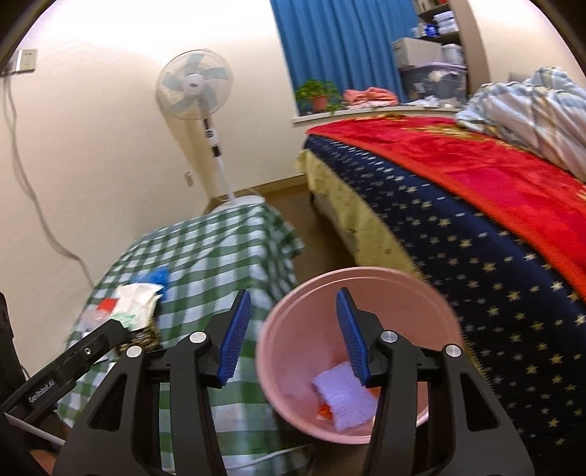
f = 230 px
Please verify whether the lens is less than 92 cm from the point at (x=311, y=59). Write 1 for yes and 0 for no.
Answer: 0
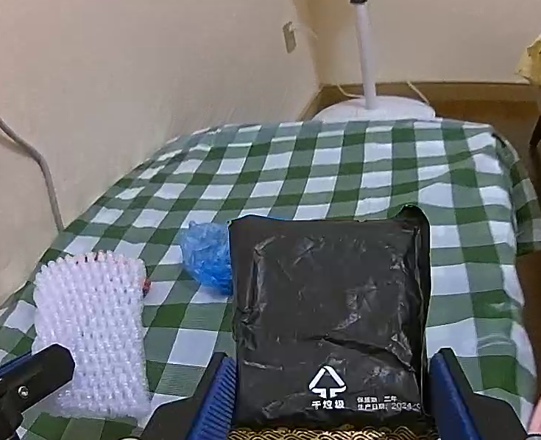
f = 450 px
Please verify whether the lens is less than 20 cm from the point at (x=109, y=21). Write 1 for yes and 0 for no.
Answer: 0
